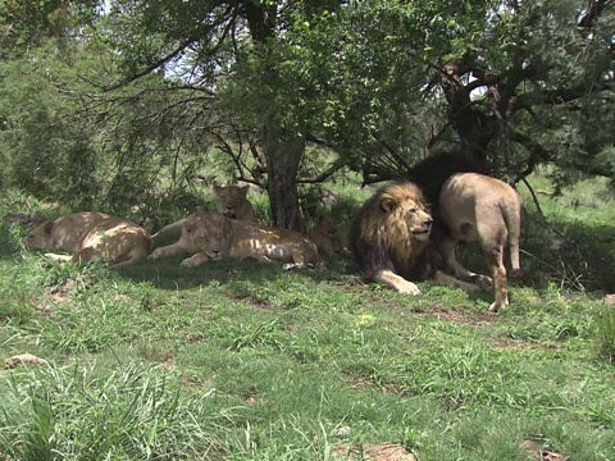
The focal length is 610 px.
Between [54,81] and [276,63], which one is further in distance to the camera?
[54,81]

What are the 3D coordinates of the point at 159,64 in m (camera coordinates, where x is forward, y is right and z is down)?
(8.56, -2.09, -2.34)

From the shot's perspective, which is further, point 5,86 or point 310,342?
point 5,86

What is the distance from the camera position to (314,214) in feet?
34.7

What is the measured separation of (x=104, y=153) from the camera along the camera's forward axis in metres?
9.71

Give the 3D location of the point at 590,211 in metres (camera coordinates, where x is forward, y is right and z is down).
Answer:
(8.91, 4.11, -0.27)

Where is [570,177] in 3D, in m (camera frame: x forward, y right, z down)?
(6.38, 2.74, -0.55)

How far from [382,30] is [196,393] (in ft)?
15.1

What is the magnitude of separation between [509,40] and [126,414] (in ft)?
18.6

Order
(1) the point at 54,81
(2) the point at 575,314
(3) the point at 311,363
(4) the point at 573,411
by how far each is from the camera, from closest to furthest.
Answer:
(4) the point at 573,411 → (3) the point at 311,363 → (2) the point at 575,314 → (1) the point at 54,81

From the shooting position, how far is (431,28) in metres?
6.69

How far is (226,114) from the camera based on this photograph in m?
8.64

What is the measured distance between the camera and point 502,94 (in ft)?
27.2

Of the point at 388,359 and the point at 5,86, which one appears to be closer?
the point at 388,359

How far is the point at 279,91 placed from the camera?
654 cm

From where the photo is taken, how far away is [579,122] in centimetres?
575

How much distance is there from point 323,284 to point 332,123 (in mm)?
1896

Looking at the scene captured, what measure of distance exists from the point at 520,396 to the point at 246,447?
1.94 metres

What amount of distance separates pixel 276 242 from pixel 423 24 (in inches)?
134

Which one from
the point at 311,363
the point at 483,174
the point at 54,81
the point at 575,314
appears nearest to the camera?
the point at 311,363

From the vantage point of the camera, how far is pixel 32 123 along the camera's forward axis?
8902mm

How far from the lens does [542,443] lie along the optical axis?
3.61 meters

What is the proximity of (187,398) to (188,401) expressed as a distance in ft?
0.38
